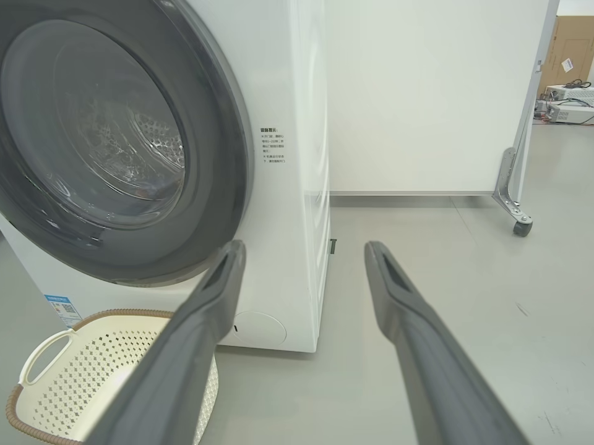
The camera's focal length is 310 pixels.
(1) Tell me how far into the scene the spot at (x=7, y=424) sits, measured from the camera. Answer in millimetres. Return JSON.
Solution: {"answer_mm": 488}
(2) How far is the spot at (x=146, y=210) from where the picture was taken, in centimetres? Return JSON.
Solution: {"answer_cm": 46.3}
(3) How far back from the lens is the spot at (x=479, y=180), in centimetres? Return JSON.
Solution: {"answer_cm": 104.9}
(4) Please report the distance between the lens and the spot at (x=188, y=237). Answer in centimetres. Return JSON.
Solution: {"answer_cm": 42.2}
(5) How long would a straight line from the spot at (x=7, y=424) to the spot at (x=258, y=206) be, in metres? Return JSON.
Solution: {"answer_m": 0.599}
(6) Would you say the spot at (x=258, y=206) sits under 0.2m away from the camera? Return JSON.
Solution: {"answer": false}
